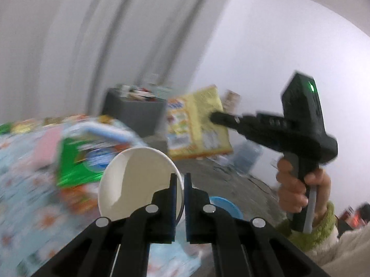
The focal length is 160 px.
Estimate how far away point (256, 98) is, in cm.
178.2
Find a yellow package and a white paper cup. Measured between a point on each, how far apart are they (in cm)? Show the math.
Yellow package: pixel (195, 125), depth ≈ 22.5 cm
White paper cup: pixel (139, 181), depth ≈ 14.3 cm
Offset in the image plane ≈ 8.6 cm
Depth offset = 22.5 - 14.3 = 8.2 cm
Total distance = √(offset in the image plane² + depth offset²) = √(8.6² + 8.2²) = 11.9 cm
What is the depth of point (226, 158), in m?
1.792
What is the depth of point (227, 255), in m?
0.047
